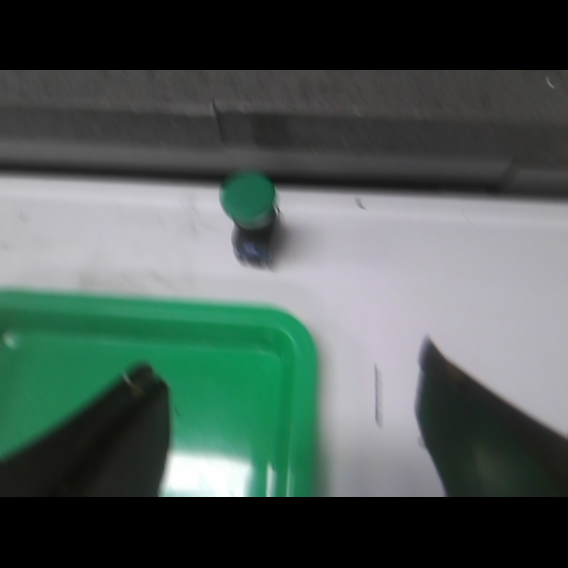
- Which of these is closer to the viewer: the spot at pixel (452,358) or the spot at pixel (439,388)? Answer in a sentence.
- In this photo, of the spot at pixel (452,358) and the spot at pixel (439,388), the one closer to the camera is the spot at pixel (439,388).
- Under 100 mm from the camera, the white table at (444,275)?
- no
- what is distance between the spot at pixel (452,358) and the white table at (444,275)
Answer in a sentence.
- The distance from the spot at pixel (452,358) to the white table at (444,275) is 66 mm.
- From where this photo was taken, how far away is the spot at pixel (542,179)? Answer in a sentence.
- Measured from the camera, the spot at pixel (542,179) is 365 mm away.
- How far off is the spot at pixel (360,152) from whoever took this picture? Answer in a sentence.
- In this image, the depth of the spot at pixel (360,152) is roughly 333 mm.
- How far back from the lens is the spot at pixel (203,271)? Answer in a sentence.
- The range from the camera to the spot at pixel (203,271) is 354 mm.
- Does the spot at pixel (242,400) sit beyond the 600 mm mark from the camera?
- no
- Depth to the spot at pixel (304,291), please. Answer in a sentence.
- From the lens, the spot at pixel (304,291) is about 345 mm away.
